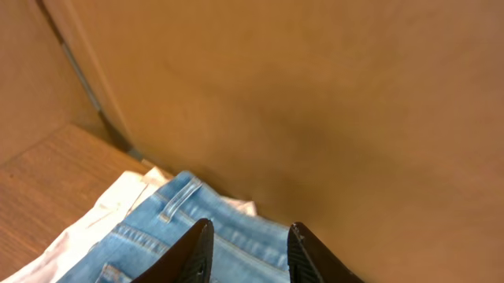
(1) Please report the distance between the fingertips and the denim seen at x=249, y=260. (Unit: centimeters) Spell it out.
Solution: sixteen centimetres
